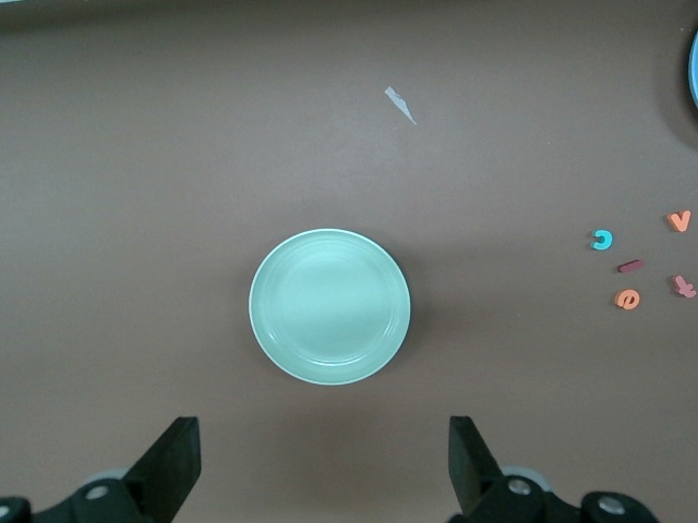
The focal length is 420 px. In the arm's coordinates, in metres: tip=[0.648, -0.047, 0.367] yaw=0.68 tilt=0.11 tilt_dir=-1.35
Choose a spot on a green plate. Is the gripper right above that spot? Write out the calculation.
Green plate: at (328, 293)
Spot straight below the gripper: (358, 261)
Gap right in the image ~ -0.038 m
Gap up in the image ~ -0.041 m
Image right, in the arm's axes = (cos(yaw), sin(yaw)) = (cos(0.68), sin(0.68)) = (0.778, 0.629)
Image up, in the arm's axes = (-sin(yaw), cos(yaw)) = (-0.629, 0.778)
Move = gap right * image right + gap up * image up = -0.038 * (0.778, 0.629) + (-0.041) * (-0.629, 0.778) = (-0.004, -0.056) m
Goal = tip + move = (0.648, -0.047) + (-0.004, -0.056) = (0.644, -0.103) m
Distance to move = sqrt((-0.004)**2 + (-0.056)**2) = 0.056 m
Lined up (within 0.02 m)? 0.056 >= 0.02, so no
